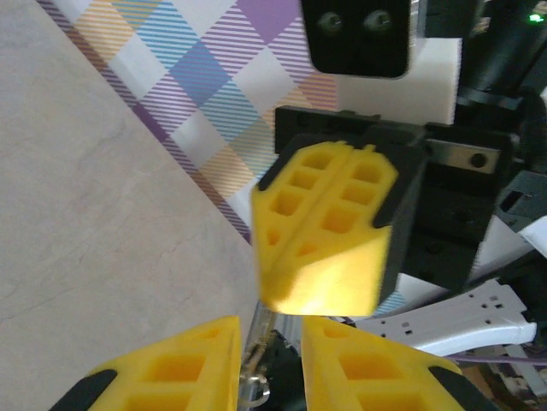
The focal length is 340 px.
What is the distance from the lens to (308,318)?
8.7 cm

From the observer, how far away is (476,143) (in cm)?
13.0

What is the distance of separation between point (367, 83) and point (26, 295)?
1.066ft

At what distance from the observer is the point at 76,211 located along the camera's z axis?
0.39 metres

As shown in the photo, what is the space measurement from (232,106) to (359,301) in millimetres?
599

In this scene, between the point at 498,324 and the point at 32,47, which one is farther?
the point at 32,47

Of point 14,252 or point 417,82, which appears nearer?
point 417,82

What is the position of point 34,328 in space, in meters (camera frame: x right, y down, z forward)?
(-0.201, 0.104, 0.285)

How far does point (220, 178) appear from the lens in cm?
71.3

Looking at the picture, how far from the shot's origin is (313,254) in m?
0.10

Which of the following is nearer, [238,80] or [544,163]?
[544,163]

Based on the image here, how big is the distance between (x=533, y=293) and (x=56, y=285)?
505mm

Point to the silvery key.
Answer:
(254,387)

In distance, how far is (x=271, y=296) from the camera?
9.8 centimetres

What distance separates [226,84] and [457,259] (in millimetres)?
582

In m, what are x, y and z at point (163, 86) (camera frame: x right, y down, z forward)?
(-0.206, -0.234, 0.655)

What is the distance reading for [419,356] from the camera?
68 mm

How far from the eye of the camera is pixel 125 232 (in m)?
0.43
